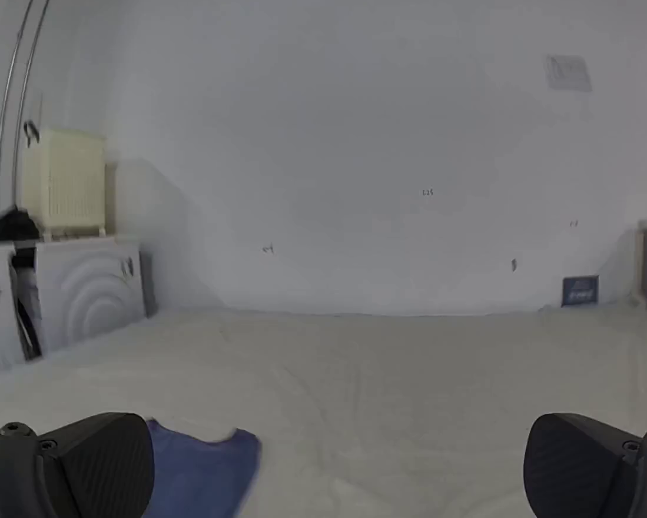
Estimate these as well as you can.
<question>What's the z-distance of the surface at (256, 120) from the camera?</question>
<answer>Approx. 134.5 cm.</answer>
<question>what depth is the surface at (249, 152) at</question>
<answer>Approx. 136.3 cm.</answer>
<question>Tell me which of the surface at (521, 186) and the surface at (188, 464) sits nearer to the lens.</question>
<answer>The surface at (188, 464).</answer>
<question>Less than 20 cm between the lens and the surface at (390, 503)? Answer yes or no.</question>
<answer>No.</answer>
<question>Estimate the real-world distance between the surface at (188, 464) and the surface at (249, 152).</question>
<answer>Approx. 122.7 cm.</answer>
<question>How far away does the surface at (262, 384) sit from the point where this was shot?</question>
<answer>Approx. 66.7 cm.</answer>
<question>What's the distance between the surface at (525, 69) and the surface at (262, 384)?</question>
<answer>Approx. 146.7 cm.</answer>
